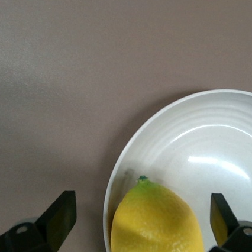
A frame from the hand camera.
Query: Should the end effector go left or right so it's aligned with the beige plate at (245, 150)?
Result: Right.
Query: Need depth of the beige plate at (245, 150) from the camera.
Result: 20.4 centimetres.
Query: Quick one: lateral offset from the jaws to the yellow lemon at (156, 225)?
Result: 0.9 centimetres right.
